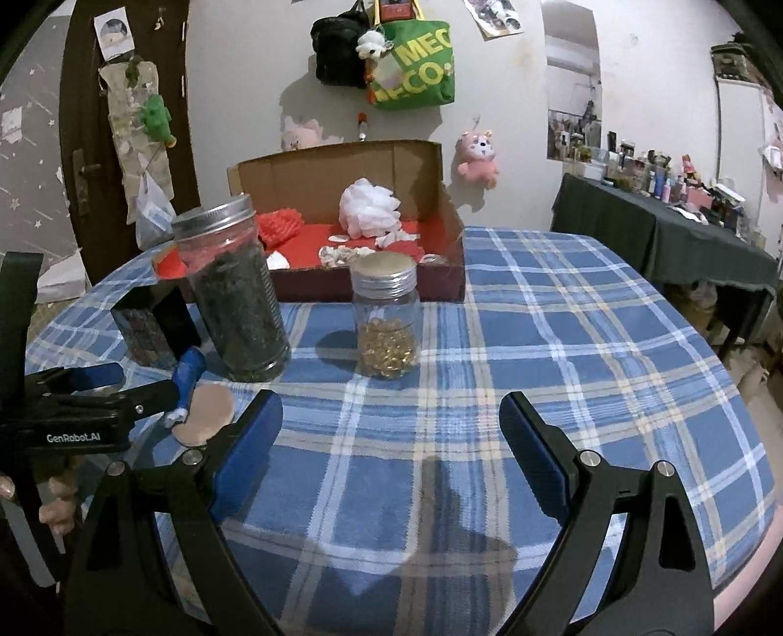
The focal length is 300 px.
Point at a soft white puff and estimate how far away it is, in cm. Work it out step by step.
Location: (368, 200)
Endpoints: (339, 209), (399, 206)
Size in pixels = √((399 - 339)² + (209 - 206)²) = 60 px
Real size ≈ 9.0 cm
Depth = focal length × real size / size in pixels = 300 × 9.0 / 60 = 45.0 cm
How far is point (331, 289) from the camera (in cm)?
27.8
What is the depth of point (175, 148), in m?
1.063
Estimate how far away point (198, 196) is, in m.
1.326
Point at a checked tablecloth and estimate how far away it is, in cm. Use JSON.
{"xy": [563, 343], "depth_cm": 22.0}
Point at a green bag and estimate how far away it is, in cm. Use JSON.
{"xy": [414, 68], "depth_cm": 81.0}
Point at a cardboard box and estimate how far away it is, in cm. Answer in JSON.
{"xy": [342, 166], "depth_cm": 45.3}
